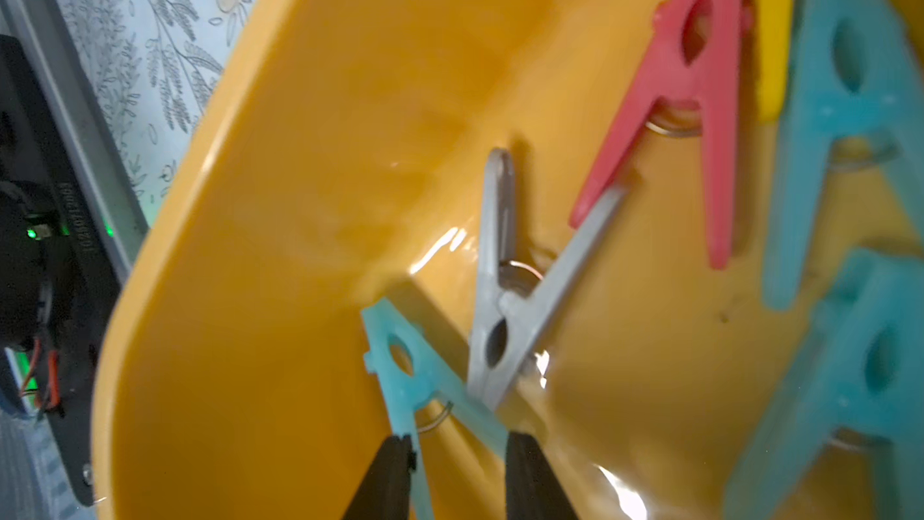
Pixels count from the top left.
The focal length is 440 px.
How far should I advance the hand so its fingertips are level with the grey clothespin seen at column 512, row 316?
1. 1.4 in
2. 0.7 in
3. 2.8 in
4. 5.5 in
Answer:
2
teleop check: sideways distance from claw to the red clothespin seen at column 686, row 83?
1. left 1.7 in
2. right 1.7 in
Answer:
2
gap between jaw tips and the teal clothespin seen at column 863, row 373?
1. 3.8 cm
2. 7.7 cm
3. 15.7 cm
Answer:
2
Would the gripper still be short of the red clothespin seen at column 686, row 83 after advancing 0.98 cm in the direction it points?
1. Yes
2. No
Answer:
1
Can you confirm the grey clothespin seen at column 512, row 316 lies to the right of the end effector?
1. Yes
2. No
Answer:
1
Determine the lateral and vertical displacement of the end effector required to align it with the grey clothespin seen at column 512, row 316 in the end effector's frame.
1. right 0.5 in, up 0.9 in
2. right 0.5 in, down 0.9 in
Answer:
1
